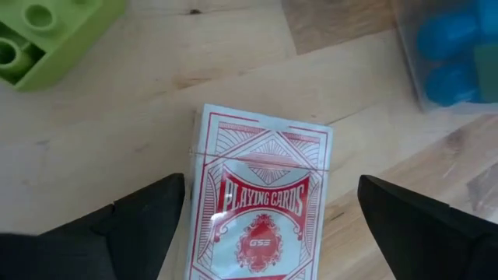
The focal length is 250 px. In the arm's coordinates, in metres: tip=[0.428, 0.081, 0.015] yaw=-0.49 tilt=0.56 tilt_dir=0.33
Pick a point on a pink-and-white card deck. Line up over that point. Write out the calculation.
Pink-and-white card deck: pixel (272, 226)
Where the gripper would land: (273, 184)
Offset right in the image ~ 0.000 m
Offset up in the image ~ -0.018 m
Image right, in the arm's axes = (cos(yaw), sin(yaw)) = (cos(-0.49), sin(-0.49)) = (0.882, -0.471)
Image up, in the arm's axes = (-sin(yaw), cos(yaw)) = (0.471, 0.882)
Move = offset right * image right + offset up * image up = 0.000 * (0.882, -0.471) + (-0.018) * (0.471, 0.882) = (-0.008, -0.016) m
New position = tip + move = (0.428, 0.081) + (-0.008, -0.016) = (0.420, 0.065) m
Distance to move = sqrt((-0.008)**2 + (-0.016)**2) = 0.018 m
Lined up already (within 0.02 m)? 0.018 < 0.02, so yes
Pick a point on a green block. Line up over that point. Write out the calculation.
Green block: pixel (485, 50)
Where the gripper would land: (273, 184)
Offset right in the image ~ 0.118 m
Offset up in the image ~ 0.070 m
Image right, in the arm's axes = (cos(yaw), sin(yaw)) = (cos(-0.49), sin(-0.49)) = (0.882, -0.471)
Image up, in the arm's axes = (-sin(yaw), cos(yaw)) = (0.471, 0.882)
Move = offset right * image right + offset up * image up = 0.118 * (0.882, -0.471) + 0.070 * (0.471, 0.882) = (0.137, 0.006) m
New position = tip + move = (0.428, 0.081) + (0.137, 0.006) = (0.565, 0.087) m
Distance to move = sqrt(0.137**2 + 0.006**2) = 0.137 m
Lined up already (within 0.02 m)? 0.137 >= 0.02, so no
